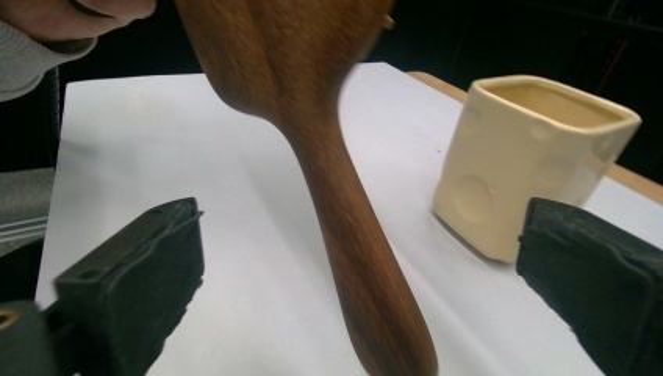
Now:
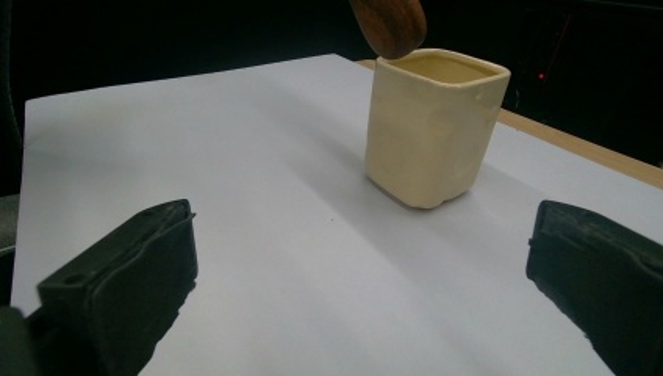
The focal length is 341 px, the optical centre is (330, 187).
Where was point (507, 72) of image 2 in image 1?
[634, 117]
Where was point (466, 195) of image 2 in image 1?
hidden
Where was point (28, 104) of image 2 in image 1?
[69, 87]
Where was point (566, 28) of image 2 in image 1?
[619, 56]
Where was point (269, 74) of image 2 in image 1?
hidden
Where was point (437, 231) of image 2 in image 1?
[519, 292]
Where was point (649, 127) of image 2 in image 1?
out of view
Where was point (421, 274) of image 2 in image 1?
[508, 350]
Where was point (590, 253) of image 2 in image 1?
on the gripper
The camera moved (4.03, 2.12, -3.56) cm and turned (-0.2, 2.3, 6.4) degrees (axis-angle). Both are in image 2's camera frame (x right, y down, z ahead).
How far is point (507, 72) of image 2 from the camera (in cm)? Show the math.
Match in image 1: (634, 117)
Lens distortion: small
Without the rotation = (634, 117) rotated by (0.2, -2.3, -6.4) degrees = (601, 86)
Parallax in x = 601 − 507 = 94 px
Pixels from centre = 601 − 330 = 271 px
Depth = (focal length × move right − pixels from centre × move ahead) / parallax = (341 × 4.03 − 271 × (-3.56)) / 94 = (1374.23 − (-964.76)) / 94 = 2338.99 / 94 = 24.9 cm
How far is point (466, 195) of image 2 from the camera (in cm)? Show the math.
Match in image 1: hidden, so can't triangulate
Depth ≈ 30.7 cm
